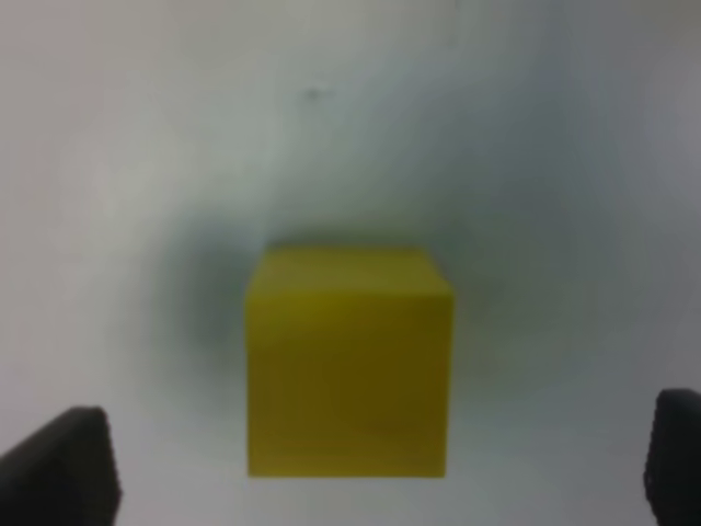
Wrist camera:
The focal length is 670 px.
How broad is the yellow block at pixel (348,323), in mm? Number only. 39
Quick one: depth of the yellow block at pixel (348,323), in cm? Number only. 12.7
